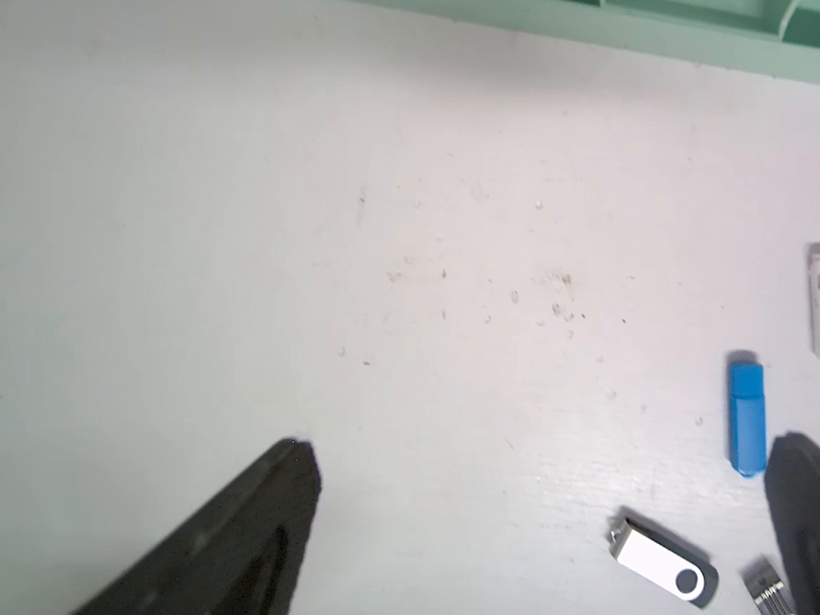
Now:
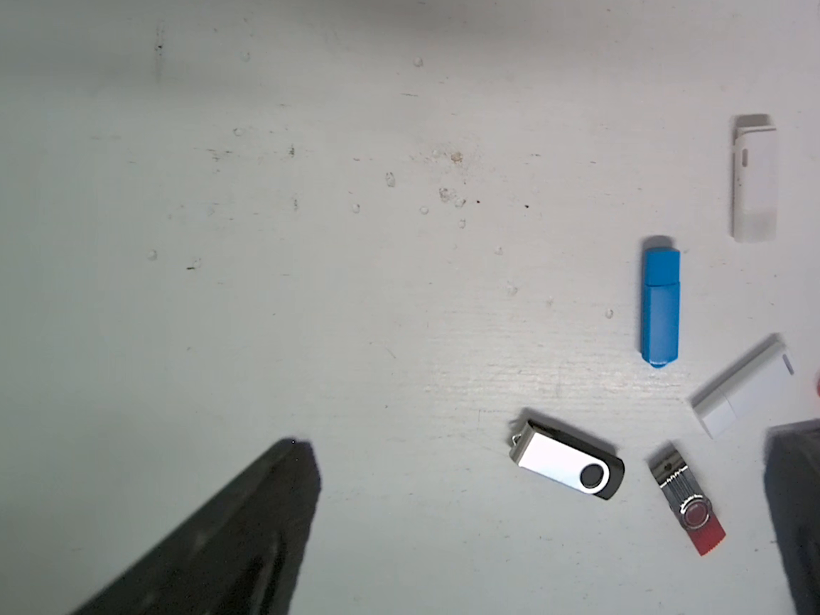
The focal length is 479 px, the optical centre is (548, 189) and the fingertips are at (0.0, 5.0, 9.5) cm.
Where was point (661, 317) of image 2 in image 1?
[748, 427]
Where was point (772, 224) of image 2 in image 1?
out of view
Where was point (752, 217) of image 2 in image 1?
out of view
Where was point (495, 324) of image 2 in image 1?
[597, 424]
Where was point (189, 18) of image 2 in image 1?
[381, 178]
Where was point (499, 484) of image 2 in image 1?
[600, 579]
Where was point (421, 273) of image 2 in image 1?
[536, 374]
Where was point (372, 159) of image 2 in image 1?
[502, 280]
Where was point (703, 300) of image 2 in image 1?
[789, 413]
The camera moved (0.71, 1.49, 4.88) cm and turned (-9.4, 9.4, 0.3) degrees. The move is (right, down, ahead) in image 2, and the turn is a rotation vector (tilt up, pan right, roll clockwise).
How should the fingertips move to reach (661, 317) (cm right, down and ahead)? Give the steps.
In image 1: (748, 427)
Lens distortion: small, but non-square pixels can throw off triangulation
Depth ≈ 22.2 cm
Right of the camera ≈ 5.3 cm
Down from the camera ≈ 5.6 cm
Offset = (right, down, depth) - fingertips = (5.3, 5.6, 22.2) - (0.0, 5.0, 9.5) = (5.3, 0.6, 12.7) cm
Between the fingers? no
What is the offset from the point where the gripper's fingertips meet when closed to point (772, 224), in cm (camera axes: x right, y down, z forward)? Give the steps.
In image 1: out of view, so can't triangulate
Depth ≈ 22.9 cm
Right of the camera = (x - centre x) × depth / focal length = (772 - 548) × 22.9 / 479 = 10.7 cm
Down from the camera = (y - centre y) × depth / focal length = (224 - 189) × 22.9 / 479 = 1.7 cm
Offset = (right, down, depth) - fingertips = (10.7, 1.7, 22.9) - (0.0, 5.0, 9.5) = (10.7, -3.3, 13.4) cm
Between the fingers? no
